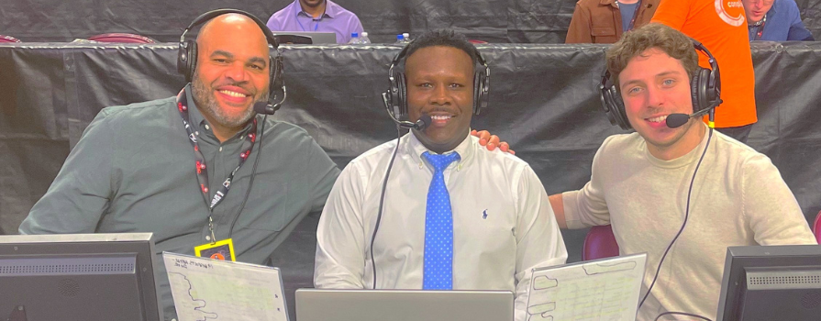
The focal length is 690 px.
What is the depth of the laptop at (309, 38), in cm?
359.8
